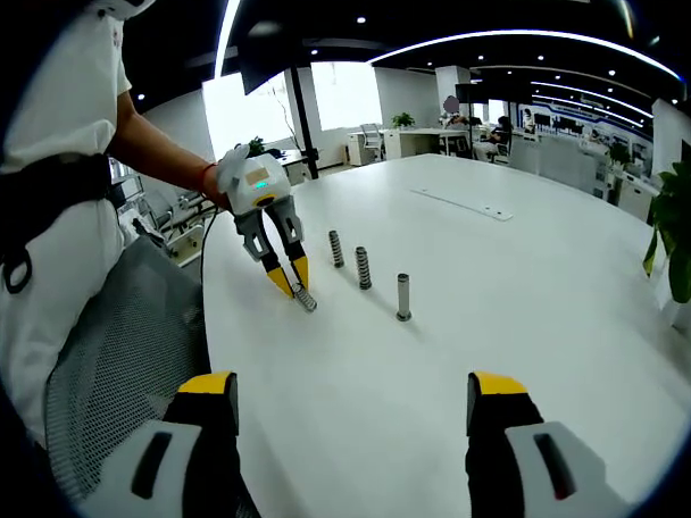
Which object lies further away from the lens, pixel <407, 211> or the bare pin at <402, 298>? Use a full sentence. Between pixel <407, 211> and the bare pin at <402, 298>, the greater distance from the camera belongs to pixel <407, 211>.
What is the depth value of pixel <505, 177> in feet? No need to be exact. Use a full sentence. Seen from the camera, pixel <505, 177> lies at a depth of 2 ft.
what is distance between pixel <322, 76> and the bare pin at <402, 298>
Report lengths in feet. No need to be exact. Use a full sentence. The straight-line distance between pixel <322, 76> and the bare pin at <402, 298> is 18 ft.
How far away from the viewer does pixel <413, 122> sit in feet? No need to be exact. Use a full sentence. The z-distance from the camera to pixel <413, 122> is 13 ft.
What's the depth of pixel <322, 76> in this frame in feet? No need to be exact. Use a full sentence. The distance between the lens and pixel <322, 76> is 13 ft.
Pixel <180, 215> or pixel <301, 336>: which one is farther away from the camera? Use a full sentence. Of pixel <180, 215> and pixel <301, 336>, the one sitting further away is pixel <180, 215>.
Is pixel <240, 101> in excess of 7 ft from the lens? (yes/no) Yes.
